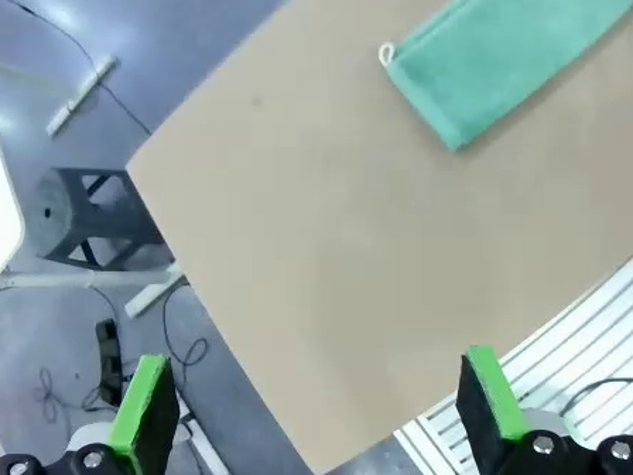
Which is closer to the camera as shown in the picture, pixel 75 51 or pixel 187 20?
pixel 187 20

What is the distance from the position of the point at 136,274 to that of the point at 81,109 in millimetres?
962

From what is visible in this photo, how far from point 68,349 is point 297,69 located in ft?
6.166

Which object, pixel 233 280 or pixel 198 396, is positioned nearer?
pixel 233 280

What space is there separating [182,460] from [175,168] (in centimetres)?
142.8

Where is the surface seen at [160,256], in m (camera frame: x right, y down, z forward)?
(-0.602, 0.075, 1.921)

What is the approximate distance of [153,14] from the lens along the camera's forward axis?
2.013 meters

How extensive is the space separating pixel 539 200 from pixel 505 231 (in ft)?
0.191

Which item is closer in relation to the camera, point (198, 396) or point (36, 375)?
point (198, 396)

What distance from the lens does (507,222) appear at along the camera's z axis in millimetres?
609

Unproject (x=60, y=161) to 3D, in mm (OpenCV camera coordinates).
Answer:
(-1196, -346, 2174)

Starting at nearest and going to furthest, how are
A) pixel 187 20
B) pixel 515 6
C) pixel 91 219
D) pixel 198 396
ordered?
pixel 515 6 < pixel 91 219 < pixel 198 396 < pixel 187 20

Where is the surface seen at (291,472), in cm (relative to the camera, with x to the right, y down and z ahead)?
(-8.6, 82.1, 166.5)

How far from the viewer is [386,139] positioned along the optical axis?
2.215 feet

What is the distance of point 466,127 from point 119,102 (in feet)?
5.928

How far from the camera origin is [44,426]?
2.116 meters

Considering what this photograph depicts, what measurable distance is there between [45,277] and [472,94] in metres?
1.216

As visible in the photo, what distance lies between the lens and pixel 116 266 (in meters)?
1.942

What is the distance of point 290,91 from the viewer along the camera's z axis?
73.5cm

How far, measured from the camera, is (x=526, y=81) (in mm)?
605

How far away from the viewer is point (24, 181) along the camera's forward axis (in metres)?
2.277

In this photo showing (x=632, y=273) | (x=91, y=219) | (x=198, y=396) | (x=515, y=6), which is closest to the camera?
(x=515, y=6)

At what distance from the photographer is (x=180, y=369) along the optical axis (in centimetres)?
185.0
